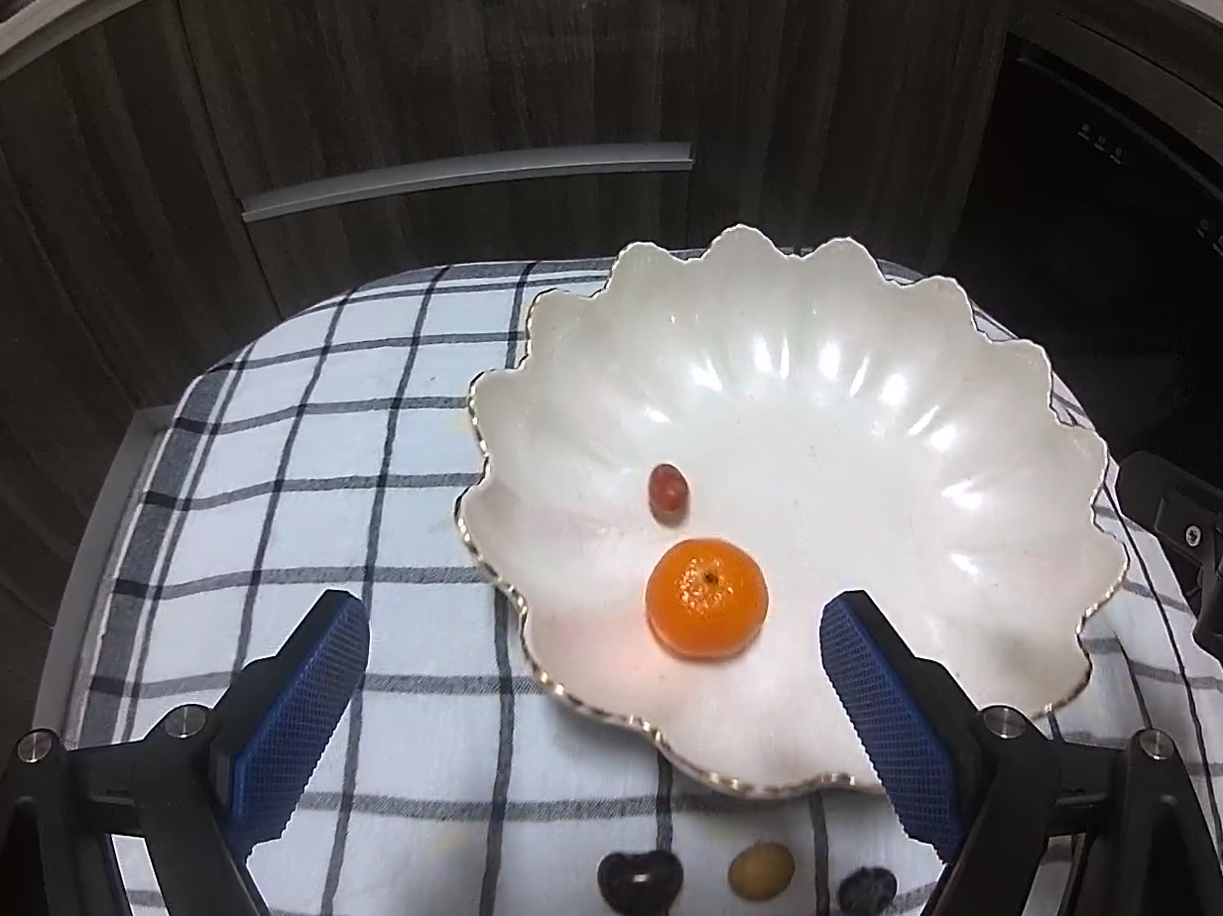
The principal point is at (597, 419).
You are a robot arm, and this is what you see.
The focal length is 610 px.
Provide the 3D position vector of the small orange mandarin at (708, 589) in the camera's frame, axes x right, y down, z forward, in cm. 4.2, 5.7, 21.1
